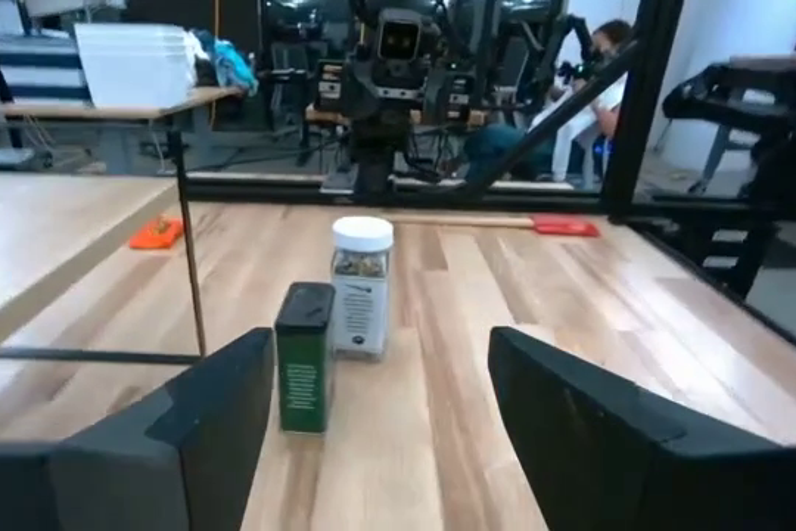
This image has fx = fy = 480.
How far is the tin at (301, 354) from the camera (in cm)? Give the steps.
Real size ~ 9.8 cm
Endpoints: (298, 431), (305, 282)
Apparent size = sqrt((305 - 298)**2 + (431 - 282)**2) = 149 px
Depth = focal length * real size / apparent size = 480 * 9.8 / 149 = 31.6 cm
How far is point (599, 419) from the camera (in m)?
0.069
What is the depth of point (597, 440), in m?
0.069
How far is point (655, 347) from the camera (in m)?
0.432
